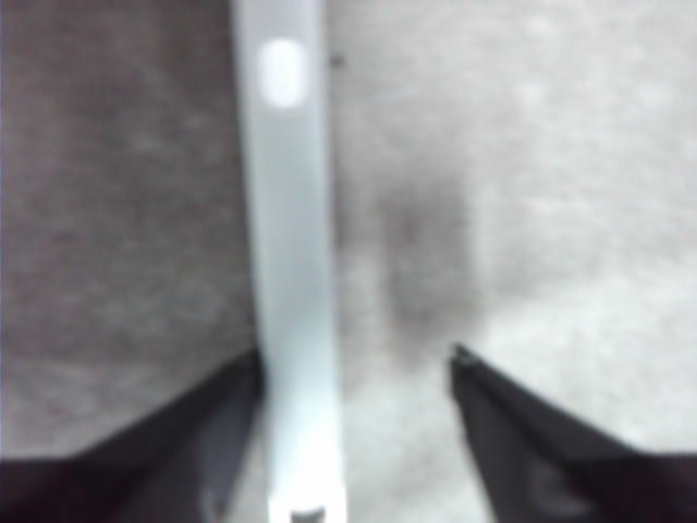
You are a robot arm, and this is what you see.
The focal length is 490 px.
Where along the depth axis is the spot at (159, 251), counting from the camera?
~125 millimetres
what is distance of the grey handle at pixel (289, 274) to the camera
~121 millimetres
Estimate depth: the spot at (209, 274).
~130 millimetres
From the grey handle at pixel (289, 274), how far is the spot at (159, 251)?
~34 millimetres
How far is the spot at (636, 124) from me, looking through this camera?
~176 millimetres
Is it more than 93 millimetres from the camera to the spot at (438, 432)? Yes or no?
Yes
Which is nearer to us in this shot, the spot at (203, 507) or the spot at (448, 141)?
The spot at (203, 507)
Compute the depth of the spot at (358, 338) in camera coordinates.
~144 millimetres
